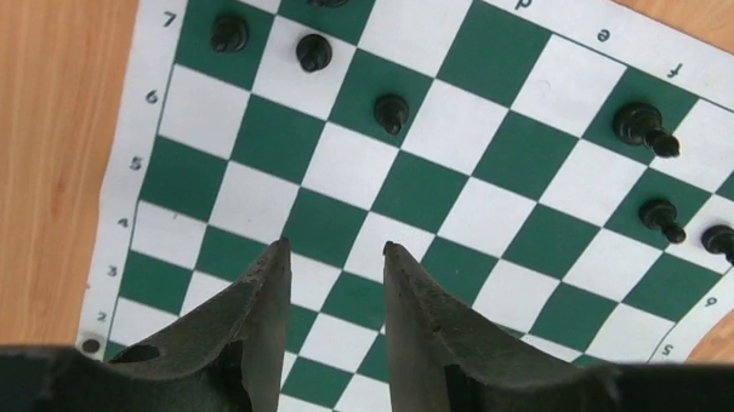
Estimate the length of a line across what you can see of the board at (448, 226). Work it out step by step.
Real span: about 33.4 cm
Edge pixels: (126, 79), (698, 341)
Span in the image = sqrt((698 - 126)^2 + (341 - 79)^2) = 629 px
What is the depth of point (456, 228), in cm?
26.8
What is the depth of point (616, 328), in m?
0.293
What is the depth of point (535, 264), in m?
0.276
